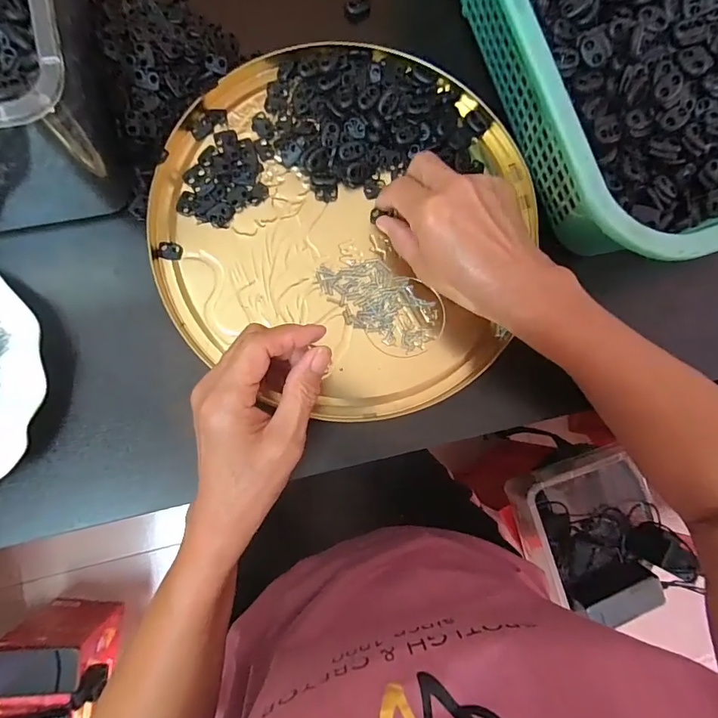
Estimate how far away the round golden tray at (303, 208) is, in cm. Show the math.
Endpoints: (147, 230), (536, 230)
Real size ≈ 30.6 cm
Apparent size = 536 − 147 = 389 px
Focal length ≈ 450 px
Distance from the camera = focal length × real size ÷ apparent size = 450 × 30.6 ÷ 389 = 35.4 cm
